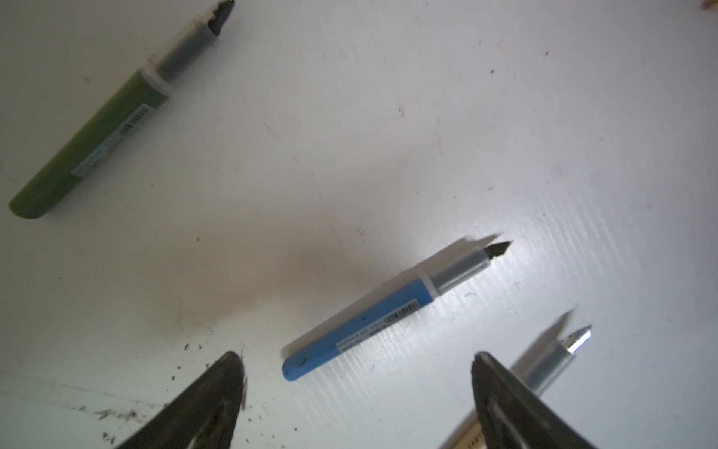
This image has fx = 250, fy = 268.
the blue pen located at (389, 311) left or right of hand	right
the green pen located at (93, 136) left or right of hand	left
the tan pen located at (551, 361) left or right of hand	right
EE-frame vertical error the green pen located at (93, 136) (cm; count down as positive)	-7
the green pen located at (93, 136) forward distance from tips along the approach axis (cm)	4
